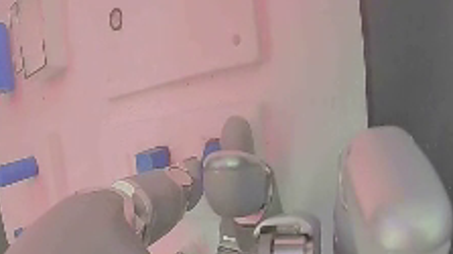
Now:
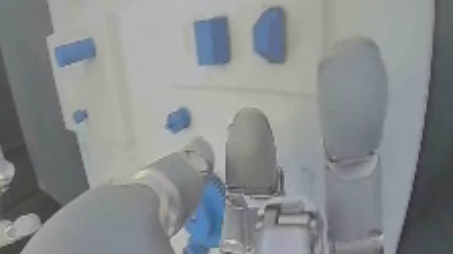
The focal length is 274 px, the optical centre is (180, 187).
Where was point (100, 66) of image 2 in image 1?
[43, 187]
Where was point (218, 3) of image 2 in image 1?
[159, 132]
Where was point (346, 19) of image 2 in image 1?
[283, 143]
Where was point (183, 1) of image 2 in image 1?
[125, 129]
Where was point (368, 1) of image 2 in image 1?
[304, 123]
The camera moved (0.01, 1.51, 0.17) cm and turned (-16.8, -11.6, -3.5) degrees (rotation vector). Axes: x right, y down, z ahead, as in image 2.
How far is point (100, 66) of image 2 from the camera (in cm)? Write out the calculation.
In image 1: (43, 187)
Lens distortion: too large to triangulate
Depth ≈ 25.5 cm
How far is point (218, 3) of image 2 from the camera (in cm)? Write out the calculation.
In image 1: (159, 132)
Lens distortion: too large to triangulate
Depth ≈ 15.4 cm
